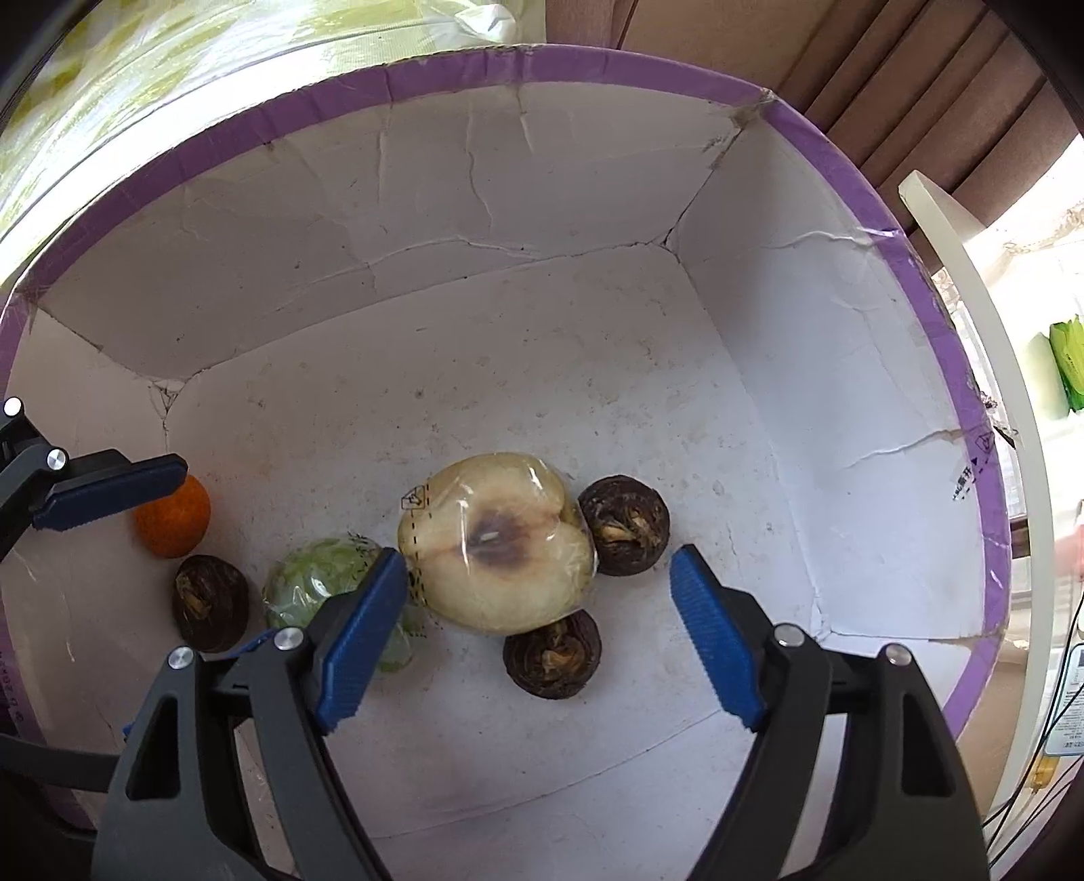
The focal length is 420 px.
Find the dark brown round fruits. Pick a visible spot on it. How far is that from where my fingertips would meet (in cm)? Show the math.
Where the fingertips would meet: at (544, 561), depth ≈ 12.9 cm
Dark brown round fruits: at (624, 526), depth ≈ 14.6 cm
Ahead = object depth − fingertip depth = 14.6 − 12.9 = 1.7 cm
Right of the fingertips ≈ 2.9 cm
Down from the fingertips ≈ -0.8 cm
Distance = √(ahead² + right² + down²) = √(1.7² + 2.9² + (-0.8)²) = 3.5 cm
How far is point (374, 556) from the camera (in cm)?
13.9
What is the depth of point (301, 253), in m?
0.126
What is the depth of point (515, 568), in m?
0.127
